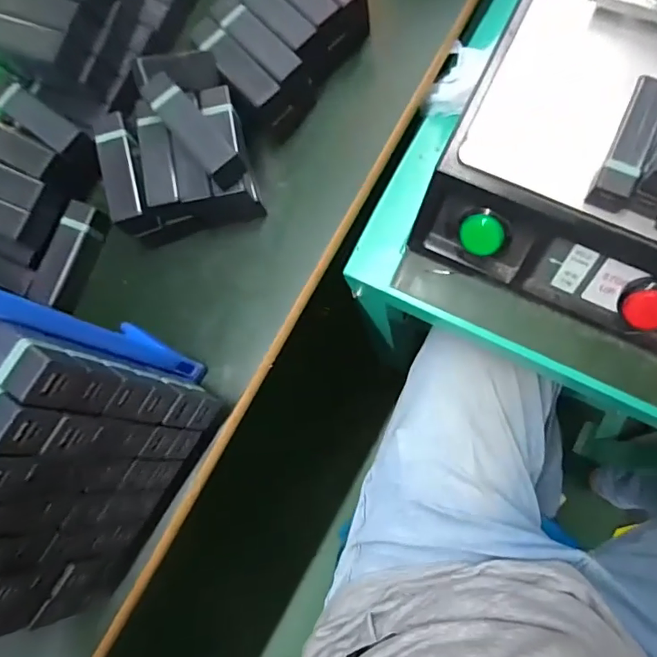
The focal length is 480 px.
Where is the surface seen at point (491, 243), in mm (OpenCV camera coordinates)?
(135, -69, 384)

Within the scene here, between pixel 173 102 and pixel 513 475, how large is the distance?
46.3 cm

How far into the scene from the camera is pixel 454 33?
433mm

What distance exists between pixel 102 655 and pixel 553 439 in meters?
0.599

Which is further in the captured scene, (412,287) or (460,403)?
(460,403)

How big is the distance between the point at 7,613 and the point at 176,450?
13.0 cm

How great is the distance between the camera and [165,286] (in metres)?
0.438

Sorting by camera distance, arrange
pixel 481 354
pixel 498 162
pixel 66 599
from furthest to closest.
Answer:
1. pixel 481 354
2. pixel 498 162
3. pixel 66 599

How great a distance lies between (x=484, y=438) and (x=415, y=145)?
30.0 centimetres

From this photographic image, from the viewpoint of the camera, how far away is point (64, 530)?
1.006ft

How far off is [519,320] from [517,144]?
15.8cm

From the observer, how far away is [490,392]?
477 millimetres

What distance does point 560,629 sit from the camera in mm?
368

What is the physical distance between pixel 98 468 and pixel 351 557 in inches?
12.30

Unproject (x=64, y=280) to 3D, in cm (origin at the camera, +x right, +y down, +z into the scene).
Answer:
(-21.2, -3.8, 41.5)

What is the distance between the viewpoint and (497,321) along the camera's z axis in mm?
425

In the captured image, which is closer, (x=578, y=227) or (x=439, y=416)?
(x=578, y=227)

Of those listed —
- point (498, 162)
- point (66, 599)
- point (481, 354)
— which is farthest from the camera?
point (481, 354)

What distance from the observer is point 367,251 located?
45.0cm

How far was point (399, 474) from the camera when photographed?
0.484 m

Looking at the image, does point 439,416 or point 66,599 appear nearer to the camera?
point 66,599

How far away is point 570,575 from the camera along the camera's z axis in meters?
0.425

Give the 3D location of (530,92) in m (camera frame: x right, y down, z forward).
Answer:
(0.178, -0.206, 0.415)
